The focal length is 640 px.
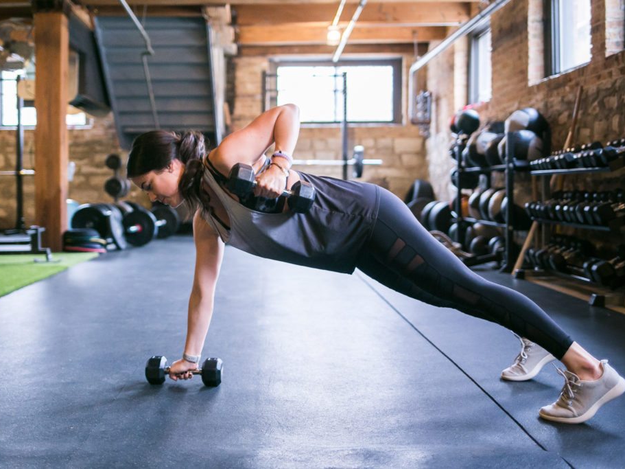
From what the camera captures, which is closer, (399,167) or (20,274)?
(20,274)

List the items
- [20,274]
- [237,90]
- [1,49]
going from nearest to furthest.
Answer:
[20,274] → [1,49] → [237,90]

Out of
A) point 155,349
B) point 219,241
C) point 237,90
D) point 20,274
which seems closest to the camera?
point 219,241

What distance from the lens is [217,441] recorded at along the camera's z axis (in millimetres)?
1597

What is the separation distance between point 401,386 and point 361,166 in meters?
5.70

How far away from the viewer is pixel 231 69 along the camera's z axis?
9.56 m

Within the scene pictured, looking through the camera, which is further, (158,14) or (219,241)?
(158,14)

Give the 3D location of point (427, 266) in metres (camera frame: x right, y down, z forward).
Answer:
(0.29, 0.08, 1.60)

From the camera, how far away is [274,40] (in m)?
8.95

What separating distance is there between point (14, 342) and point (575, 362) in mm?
2183

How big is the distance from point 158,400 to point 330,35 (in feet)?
19.9

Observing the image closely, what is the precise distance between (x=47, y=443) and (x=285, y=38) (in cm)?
806

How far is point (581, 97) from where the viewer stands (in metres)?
4.60

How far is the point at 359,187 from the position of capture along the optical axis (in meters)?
1.61

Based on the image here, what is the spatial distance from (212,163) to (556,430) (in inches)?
43.9

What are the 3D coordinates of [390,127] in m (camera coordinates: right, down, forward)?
(1.17, -1.60, 9.60)

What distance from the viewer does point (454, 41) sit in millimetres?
7295

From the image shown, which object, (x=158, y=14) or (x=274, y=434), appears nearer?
(x=274, y=434)

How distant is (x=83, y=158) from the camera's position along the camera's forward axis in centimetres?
970

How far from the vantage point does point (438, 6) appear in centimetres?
737

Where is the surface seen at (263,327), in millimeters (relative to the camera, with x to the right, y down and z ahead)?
(-231, 439, 3054)

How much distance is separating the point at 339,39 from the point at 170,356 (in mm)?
5818

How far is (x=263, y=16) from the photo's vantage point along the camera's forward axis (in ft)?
25.3
